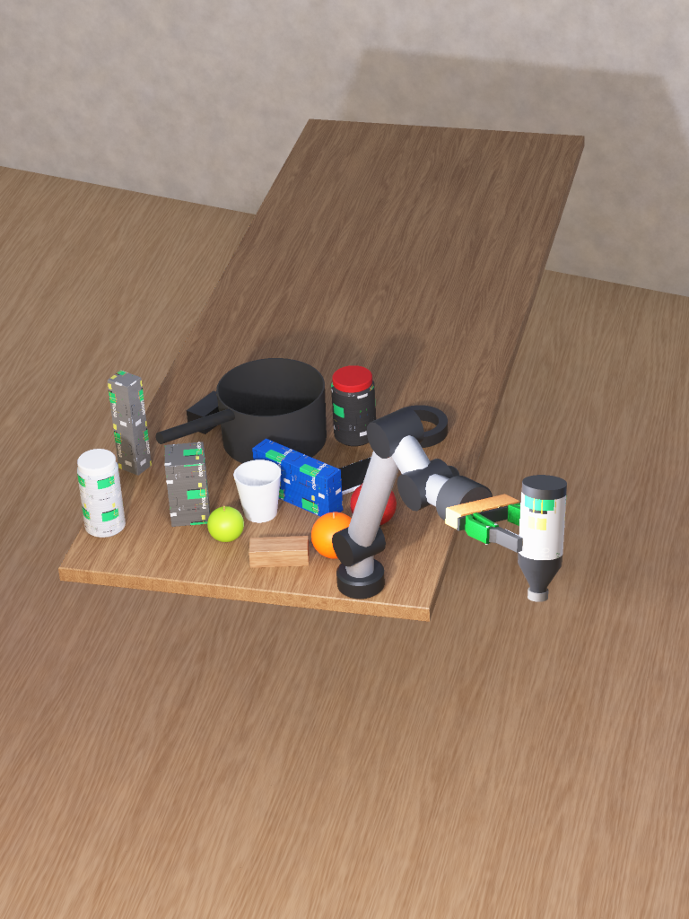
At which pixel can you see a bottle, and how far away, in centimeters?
(542, 531), 317.3 centimeters

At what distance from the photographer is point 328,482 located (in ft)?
12.649

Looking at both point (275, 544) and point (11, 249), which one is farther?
point (11, 249)

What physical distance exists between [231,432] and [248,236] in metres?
0.852

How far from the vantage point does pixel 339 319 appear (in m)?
4.467

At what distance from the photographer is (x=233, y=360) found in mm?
4357

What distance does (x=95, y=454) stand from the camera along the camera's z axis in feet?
12.607

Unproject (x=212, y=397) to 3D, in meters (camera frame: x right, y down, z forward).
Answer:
(-0.251, -0.118, 4.178)

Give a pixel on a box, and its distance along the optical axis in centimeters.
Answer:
[129, 422], 398.0 centimeters

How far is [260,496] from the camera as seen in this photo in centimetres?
386.3

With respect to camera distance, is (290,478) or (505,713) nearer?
(290,478)

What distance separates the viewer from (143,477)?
13.246ft

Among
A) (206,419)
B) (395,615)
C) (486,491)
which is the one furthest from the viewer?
(206,419)

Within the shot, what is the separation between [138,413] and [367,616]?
1.253 m

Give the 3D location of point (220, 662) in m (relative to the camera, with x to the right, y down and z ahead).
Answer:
(-0.280, 0.457, 4.965)

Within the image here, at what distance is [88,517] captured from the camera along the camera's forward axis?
12.692ft

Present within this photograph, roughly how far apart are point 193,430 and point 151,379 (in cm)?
204.8

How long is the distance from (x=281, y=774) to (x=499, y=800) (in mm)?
465

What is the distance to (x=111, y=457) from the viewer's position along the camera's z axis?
150.92 inches
